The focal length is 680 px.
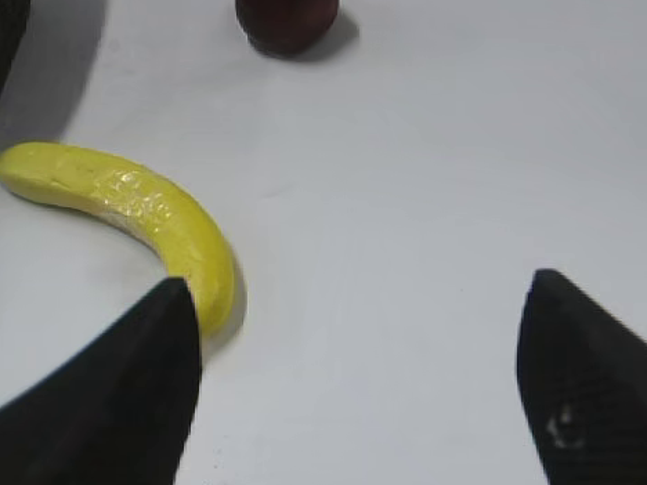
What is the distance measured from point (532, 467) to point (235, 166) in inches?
9.02

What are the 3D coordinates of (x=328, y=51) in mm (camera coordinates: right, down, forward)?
(3, -129, 451)

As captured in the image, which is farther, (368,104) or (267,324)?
(368,104)

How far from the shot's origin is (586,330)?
95mm

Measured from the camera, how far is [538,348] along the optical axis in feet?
0.361

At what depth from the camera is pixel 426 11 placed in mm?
463

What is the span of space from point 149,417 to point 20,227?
334mm

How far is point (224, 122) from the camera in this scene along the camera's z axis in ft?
1.396

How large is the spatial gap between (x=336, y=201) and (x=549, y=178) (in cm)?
12.3

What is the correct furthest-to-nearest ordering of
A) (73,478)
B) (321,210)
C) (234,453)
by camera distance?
(321,210), (234,453), (73,478)

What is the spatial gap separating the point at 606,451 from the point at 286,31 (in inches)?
14.89

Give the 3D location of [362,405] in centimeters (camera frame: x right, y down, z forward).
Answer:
(1.9, 7.6, 32.5)

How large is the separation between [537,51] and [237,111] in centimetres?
20.1

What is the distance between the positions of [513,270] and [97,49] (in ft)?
1.039

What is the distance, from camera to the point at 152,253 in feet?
1.248

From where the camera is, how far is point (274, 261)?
370 millimetres

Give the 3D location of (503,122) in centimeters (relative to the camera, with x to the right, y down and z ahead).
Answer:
(11.0, -7.3, 40.5)

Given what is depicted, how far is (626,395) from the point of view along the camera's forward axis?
0.081m

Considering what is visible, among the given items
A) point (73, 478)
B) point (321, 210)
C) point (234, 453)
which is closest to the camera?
point (73, 478)

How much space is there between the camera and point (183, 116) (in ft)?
1.414

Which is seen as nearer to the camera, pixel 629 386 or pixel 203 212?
pixel 629 386

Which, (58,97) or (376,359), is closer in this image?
(376,359)

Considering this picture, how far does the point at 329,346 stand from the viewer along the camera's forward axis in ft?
1.122
